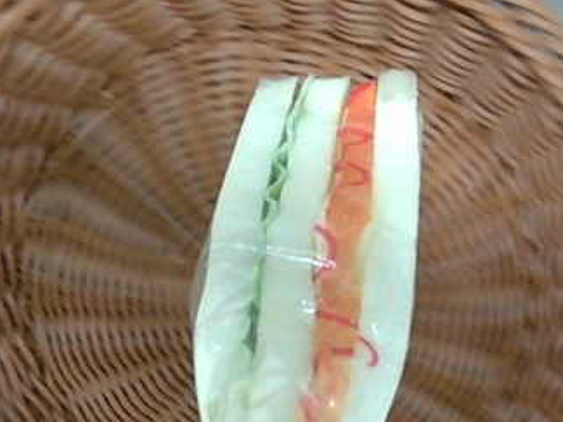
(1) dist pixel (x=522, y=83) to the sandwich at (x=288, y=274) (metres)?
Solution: 0.132 m
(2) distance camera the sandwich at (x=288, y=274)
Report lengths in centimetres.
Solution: 14.4 cm
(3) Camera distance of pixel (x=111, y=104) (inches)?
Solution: 11.0 in
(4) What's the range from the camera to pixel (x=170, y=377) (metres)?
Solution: 0.295 m
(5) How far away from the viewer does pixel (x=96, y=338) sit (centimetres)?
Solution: 29.4 cm
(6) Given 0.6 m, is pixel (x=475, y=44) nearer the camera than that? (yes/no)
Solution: yes
